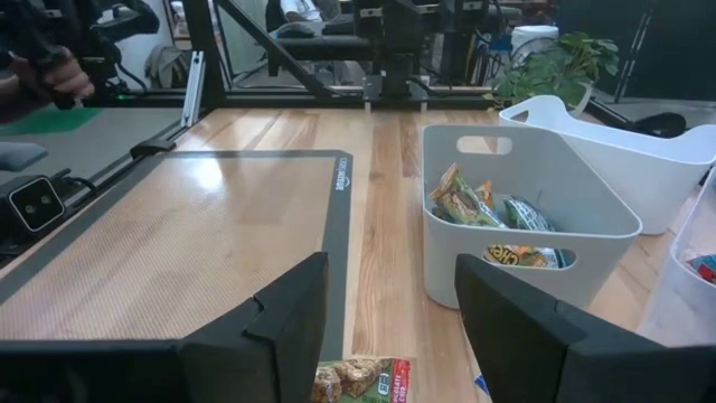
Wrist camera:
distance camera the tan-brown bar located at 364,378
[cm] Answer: 20.5 cm
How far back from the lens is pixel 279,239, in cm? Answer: 35.6 cm
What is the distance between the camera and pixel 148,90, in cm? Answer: 78.9 cm
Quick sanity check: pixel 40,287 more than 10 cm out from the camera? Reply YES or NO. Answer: YES
